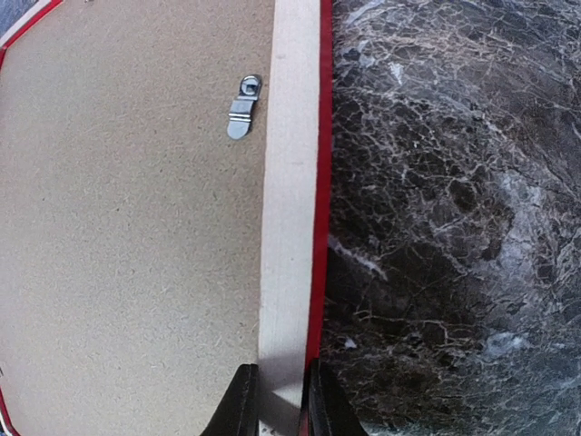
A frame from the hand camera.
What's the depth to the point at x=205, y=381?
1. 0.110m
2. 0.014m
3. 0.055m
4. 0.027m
1. 0.110m

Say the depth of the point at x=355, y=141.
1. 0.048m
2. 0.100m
2. 0.100m

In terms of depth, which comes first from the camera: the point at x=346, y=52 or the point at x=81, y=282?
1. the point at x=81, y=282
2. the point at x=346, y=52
2. the point at x=346, y=52

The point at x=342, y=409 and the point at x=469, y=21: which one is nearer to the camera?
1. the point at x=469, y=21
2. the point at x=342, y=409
2. the point at x=342, y=409

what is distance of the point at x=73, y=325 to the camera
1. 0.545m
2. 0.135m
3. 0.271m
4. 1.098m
2. 0.135m

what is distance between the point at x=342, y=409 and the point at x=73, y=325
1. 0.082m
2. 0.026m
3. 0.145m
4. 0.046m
3. 0.145m

